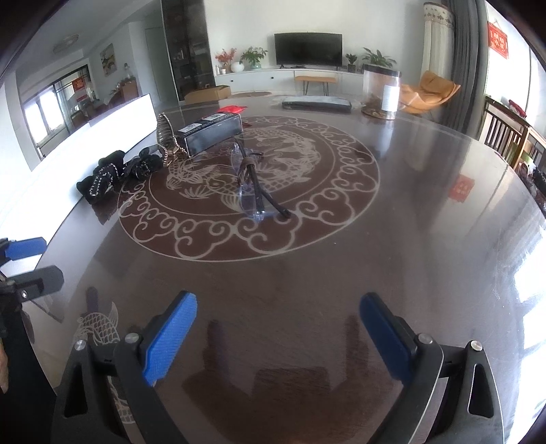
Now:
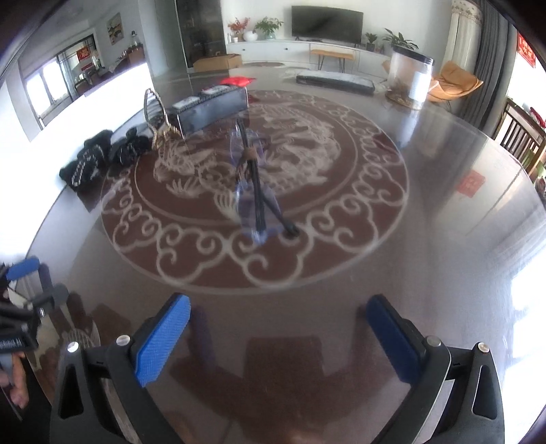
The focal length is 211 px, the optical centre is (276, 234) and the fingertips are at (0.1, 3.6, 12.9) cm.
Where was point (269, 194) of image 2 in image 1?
[265, 191]
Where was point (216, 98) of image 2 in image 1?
[216, 123]
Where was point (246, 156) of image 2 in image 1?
[246, 163]
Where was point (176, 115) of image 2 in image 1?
[183, 138]
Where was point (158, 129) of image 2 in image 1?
[168, 149]
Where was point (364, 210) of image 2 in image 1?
[341, 197]
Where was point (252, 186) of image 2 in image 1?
[251, 186]
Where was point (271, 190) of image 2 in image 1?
[266, 189]
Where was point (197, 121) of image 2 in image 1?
[200, 144]
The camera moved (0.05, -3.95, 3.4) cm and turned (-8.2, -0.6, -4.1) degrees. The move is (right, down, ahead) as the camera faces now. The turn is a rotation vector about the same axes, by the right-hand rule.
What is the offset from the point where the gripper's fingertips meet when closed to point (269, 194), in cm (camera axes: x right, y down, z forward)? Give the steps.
Same point in image 1: (265, 191)
Lens distortion: small
Corrected for the turn = (265, 191) rotated by (8.2, 0.6, 4.1) degrees = (271, 158)
Shift in y = 158 - 194 = -36 px
Pixels from centre = 158 - 234 = -76 px
Depth = (focal length · move down - pixels from centre · move ahead) / shift = (211 · (-3.95) - (-76) · 3.4) / (-36) = (-833.45 - (-258.4)) / (-36) = -575.05 / (-36) = 16.0 cm
Right of the camera = (x - centre x) · depth / focal length = (269 - 276) · 16.0 / 211 = -0.5 cm
Down from the camera = (y - centre y) · depth / focal length = (194 - 234) · 16.0 / 211 = -3.0 cm
Offset = (right, down, depth) - fingertips = (-0.5, -3.0, 16.0) - (0.1, 3.6, 12.9) = (-0.6, -6.6, 3.1) cm
Between the fingers? no
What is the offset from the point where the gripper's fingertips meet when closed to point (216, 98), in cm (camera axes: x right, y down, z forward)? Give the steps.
Same point in image 1: (216, 123)
Lens distortion: too large to triangulate
Estimated depth ≈ 21.2 cm
Right of the camera ≈ -7.4 cm
Down from the camera ≈ -16.8 cm
Offset = (right, down, depth) - fingertips = (-7.4, -16.8, 21.2) - (0.1, 3.6, 12.9) = (-7.5, -20.4, 8.3) cm
Between the fingers? no
